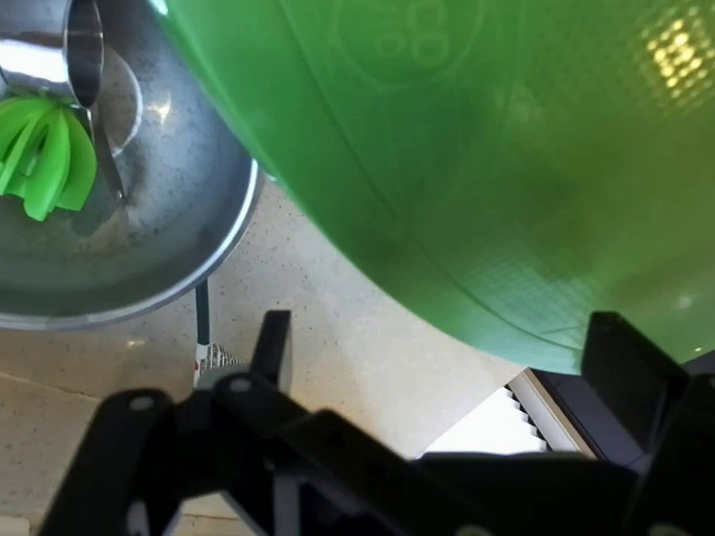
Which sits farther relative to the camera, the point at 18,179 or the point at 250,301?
the point at 250,301

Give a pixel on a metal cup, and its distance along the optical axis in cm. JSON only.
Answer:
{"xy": [30, 62], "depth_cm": 22.8}

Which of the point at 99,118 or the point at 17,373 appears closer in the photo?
the point at 99,118

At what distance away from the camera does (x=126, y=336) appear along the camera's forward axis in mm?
398

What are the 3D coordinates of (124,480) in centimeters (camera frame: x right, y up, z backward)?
(-3.7, -3.3, -8.4)

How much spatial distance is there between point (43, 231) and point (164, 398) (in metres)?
0.237

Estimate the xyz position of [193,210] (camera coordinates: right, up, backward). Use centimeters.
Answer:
(-9.5, 3.3, -31.2)

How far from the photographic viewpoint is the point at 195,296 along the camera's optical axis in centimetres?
39.7

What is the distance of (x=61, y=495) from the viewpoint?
0.267ft

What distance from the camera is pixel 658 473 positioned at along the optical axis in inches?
3.28

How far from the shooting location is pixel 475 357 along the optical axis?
57.6 centimetres

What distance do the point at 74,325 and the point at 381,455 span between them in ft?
0.827

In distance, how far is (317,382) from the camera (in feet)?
1.678

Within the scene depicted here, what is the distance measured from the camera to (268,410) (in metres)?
0.103

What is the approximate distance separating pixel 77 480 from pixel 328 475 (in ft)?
0.131

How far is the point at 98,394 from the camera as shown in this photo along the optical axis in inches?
16.62

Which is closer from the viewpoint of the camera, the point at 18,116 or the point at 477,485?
the point at 477,485

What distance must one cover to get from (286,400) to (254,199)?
0.188 metres
